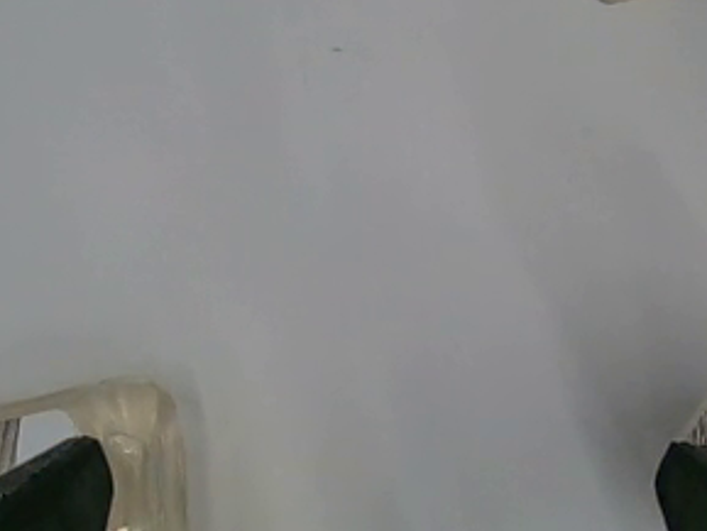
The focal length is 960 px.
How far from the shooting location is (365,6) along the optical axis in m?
0.458

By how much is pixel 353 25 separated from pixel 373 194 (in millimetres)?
91

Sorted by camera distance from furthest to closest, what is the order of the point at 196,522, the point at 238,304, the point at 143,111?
the point at 143,111 > the point at 238,304 > the point at 196,522

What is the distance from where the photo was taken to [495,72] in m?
0.433

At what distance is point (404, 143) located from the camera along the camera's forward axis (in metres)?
0.421

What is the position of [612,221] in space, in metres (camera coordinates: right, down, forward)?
(0.108, -0.018, 0.393)

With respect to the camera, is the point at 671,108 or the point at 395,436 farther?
the point at 671,108

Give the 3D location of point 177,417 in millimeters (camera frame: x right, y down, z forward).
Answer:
(-67, 58, 364)

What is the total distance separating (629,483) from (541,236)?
108mm

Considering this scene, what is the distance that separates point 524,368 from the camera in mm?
369

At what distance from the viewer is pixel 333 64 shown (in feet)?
1.459

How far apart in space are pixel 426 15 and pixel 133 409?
228mm

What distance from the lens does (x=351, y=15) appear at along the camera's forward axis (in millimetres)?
456

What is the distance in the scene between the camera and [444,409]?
1.197ft

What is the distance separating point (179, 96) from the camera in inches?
17.57

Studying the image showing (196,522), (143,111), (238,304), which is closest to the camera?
(196,522)

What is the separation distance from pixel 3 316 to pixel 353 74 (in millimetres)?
185

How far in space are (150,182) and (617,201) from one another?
7.92 inches

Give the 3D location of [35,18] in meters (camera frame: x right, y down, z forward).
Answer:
(-0.152, -0.118, 0.477)

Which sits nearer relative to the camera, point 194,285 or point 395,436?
point 395,436

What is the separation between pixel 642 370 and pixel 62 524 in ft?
0.914

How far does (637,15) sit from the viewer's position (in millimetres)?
438
